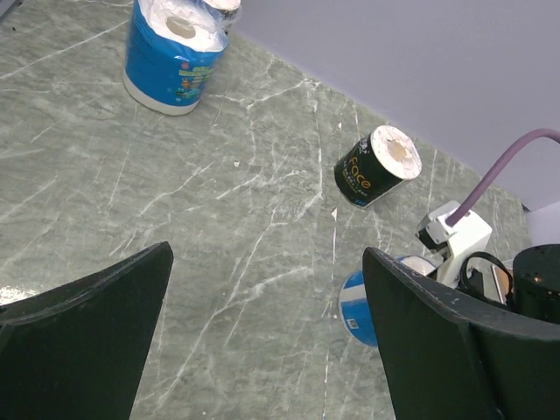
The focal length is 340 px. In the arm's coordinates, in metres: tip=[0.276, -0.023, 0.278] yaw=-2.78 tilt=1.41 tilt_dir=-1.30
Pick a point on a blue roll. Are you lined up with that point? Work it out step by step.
Blue roll: at (178, 43)
Where the gripper would land, going straight down: (148, 336)
Offset right in the picture ≈ -0.046 m, after correcting for the viewing angle (in raw pixels, the point is right of the landing spot)
Offset up in the picture ≈ 0.293 m
Picture right, in the arm's axes = (cos(yaw), sin(yaw)) = (cos(-2.78), sin(-2.78)) = (-0.935, -0.354)
Picture up, in the arm's axes = (-sin(yaw), cos(yaw)) = (0.354, -0.935)
Move = offset right · picture right + offset up · picture up = -0.046 · (-0.935, -0.354) + 0.293 · (0.354, -0.935) = (0.147, -0.258) m
Target = tip + move = (0.276, -0.023) + (0.147, -0.258) = (0.423, -0.281) m
Length of the move = √(0.147² + (-0.258)²) = 0.297 m
Lined up (within 0.02 m)? 0.297 ≥ 0.02, so no
